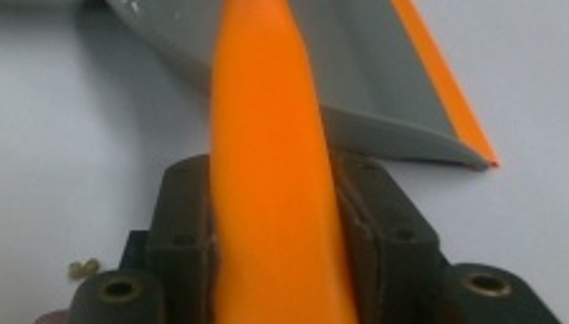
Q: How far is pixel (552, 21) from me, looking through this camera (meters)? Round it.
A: 0.29 m
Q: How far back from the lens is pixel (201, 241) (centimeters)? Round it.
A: 8 cm
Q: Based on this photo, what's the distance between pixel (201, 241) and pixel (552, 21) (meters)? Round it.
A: 0.28 m
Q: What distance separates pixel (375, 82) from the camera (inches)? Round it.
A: 9 in
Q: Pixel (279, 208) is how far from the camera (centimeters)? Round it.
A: 9 cm
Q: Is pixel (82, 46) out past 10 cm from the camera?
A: yep
